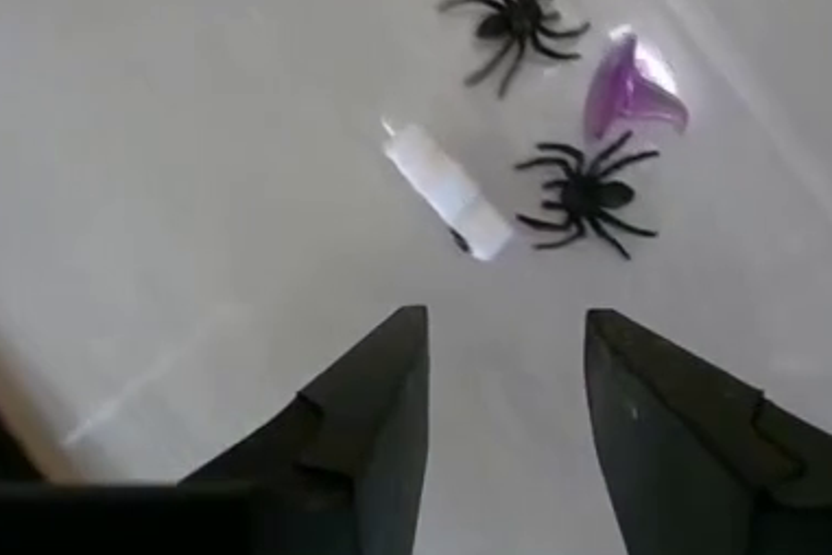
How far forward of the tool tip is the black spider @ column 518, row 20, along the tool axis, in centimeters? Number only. 7.4
